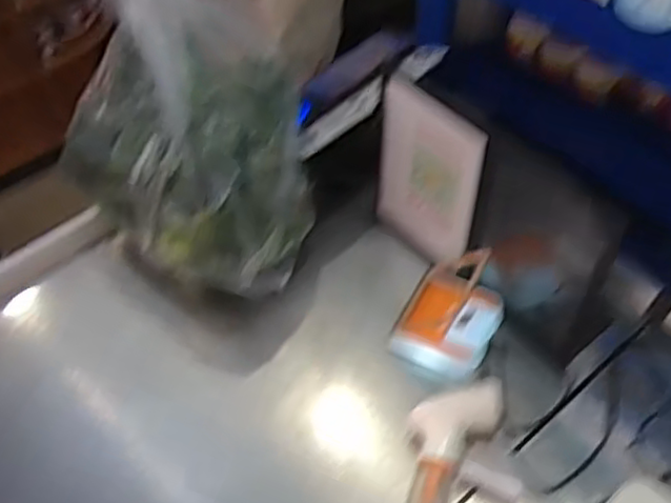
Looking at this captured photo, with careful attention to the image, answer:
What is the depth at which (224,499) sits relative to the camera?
27.43 inches

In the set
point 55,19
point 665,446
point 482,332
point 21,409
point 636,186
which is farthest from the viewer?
point 55,19

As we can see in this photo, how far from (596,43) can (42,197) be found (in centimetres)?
135.3

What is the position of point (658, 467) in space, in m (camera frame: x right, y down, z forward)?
(0.305, 0.205, 0.630)

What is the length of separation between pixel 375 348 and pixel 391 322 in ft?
0.108

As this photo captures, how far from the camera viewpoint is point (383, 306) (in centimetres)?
76.2

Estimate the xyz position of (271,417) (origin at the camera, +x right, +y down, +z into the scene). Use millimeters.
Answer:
(-66, 177, 738)

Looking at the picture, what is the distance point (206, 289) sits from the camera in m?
0.804

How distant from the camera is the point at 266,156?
716 millimetres

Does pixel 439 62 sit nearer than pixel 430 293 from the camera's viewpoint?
No

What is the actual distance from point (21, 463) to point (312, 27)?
74.8 cm

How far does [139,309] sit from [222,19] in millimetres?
332

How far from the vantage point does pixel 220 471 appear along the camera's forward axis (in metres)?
0.718

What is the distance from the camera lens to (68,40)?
198.2cm

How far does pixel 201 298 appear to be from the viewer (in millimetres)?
808

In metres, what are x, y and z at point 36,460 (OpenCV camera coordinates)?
(-0.321, 0.228, 0.767)

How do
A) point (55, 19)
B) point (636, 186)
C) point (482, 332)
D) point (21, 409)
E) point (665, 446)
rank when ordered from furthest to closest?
point (55, 19) → point (636, 186) → point (21, 409) → point (482, 332) → point (665, 446)

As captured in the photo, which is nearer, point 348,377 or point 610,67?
point 348,377

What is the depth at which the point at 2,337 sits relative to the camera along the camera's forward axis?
2.773ft

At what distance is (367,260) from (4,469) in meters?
0.454

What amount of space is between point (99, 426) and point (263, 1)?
0.681 metres

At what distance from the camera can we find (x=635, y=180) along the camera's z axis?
0.945m

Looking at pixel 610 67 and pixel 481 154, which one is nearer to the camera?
pixel 481 154
